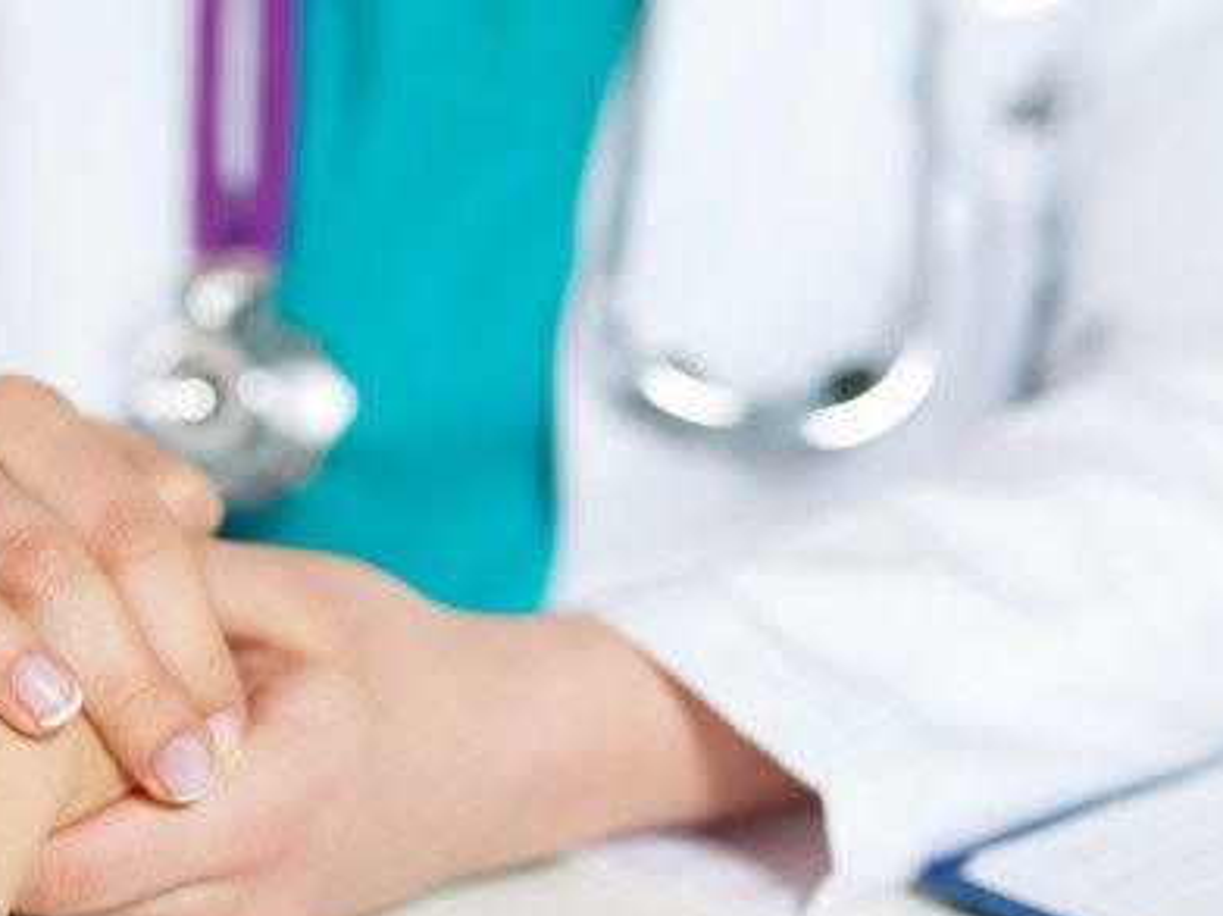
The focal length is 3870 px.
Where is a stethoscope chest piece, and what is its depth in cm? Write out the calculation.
Position in the image: (239, 389)
Edges: (186, 289), (301, 486)
Apparent span = √((301 - 186)² + (486 - 289)²) = 228 px
True span ≈ 4.8 cm
Depth = focal length · true span / apparent span = 3870 · 4.8 / 228 = 81.5 cm
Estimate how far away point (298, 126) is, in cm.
84.6
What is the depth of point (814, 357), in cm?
83.8
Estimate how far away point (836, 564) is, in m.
0.722
